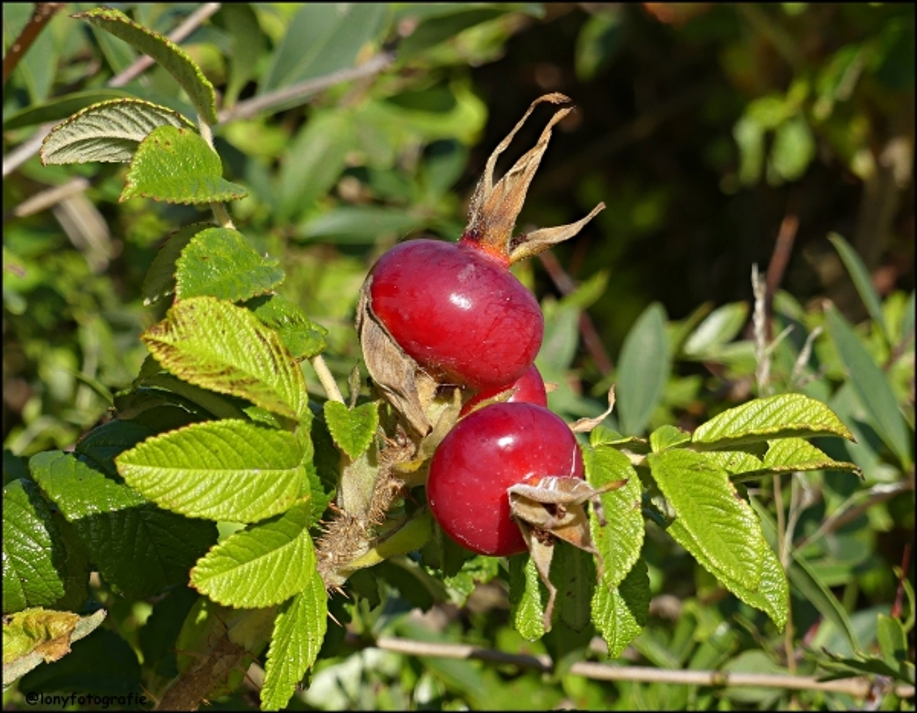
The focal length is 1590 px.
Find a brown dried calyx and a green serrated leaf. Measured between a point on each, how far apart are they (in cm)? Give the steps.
Brown dried calyx: pixel (512, 198), depth ≈ 23.7 cm
Green serrated leaf: pixel (219, 470), depth ≈ 21.6 cm
Offset in the image plane ≈ 5.6 cm
Depth offset = 23.7 - 21.6 = 2.1 cm
Distance = sqrt(offset in the image plane^2 + depth offset^2) = sqrt(5.6^2 + 2.1^2) = 6.0 cm
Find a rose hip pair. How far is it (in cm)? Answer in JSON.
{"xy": [482, 355], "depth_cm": 23.1}
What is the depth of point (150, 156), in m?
0.223
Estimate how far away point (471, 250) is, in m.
0.237
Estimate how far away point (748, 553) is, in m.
0.227
